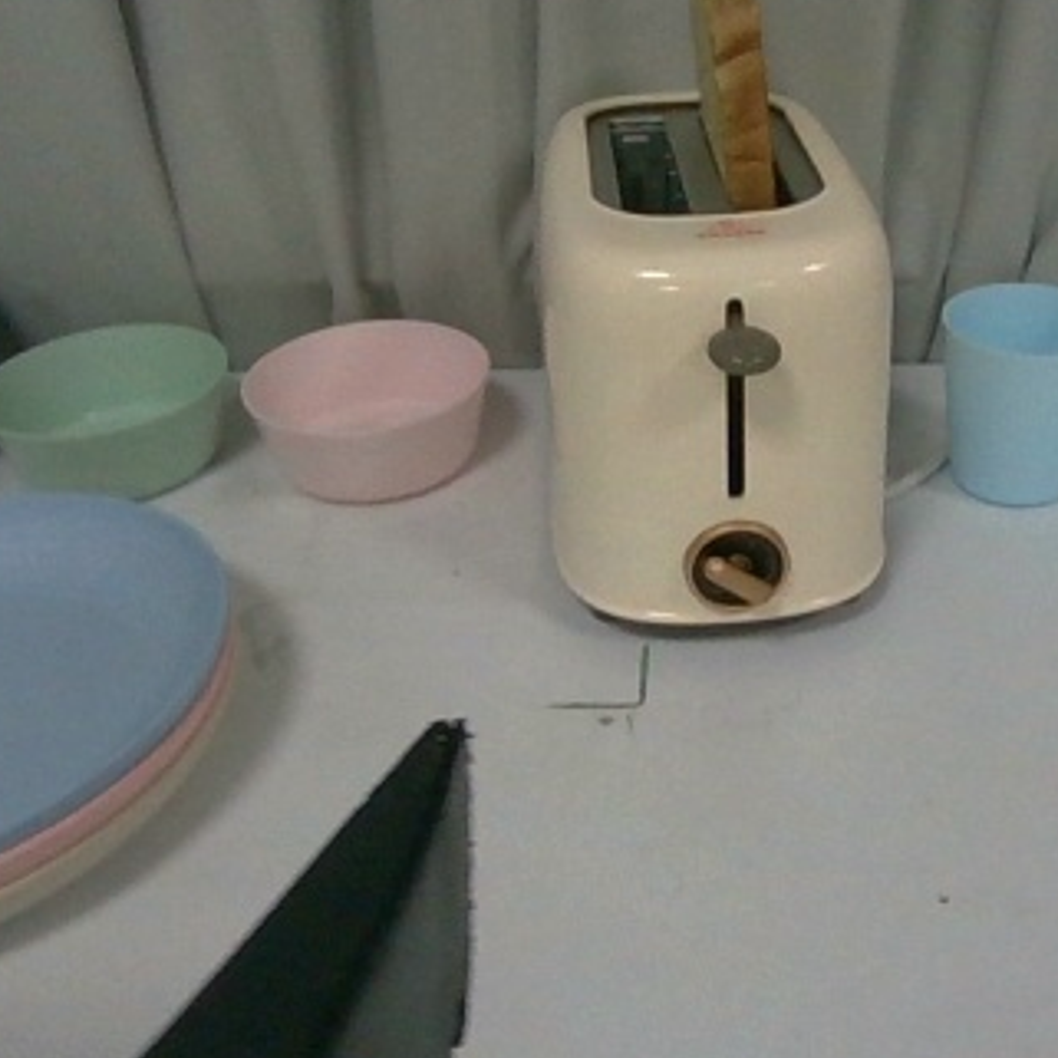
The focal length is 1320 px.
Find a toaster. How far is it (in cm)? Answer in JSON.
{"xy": [713, 334], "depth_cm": 45.2}
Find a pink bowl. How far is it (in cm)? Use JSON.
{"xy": [383, 393], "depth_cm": 68.0}
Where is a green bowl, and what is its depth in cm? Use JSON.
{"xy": [163, 377], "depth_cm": 68.6}
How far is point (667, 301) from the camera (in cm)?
45.0
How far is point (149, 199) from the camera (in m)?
0.66
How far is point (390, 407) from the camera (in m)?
0.68
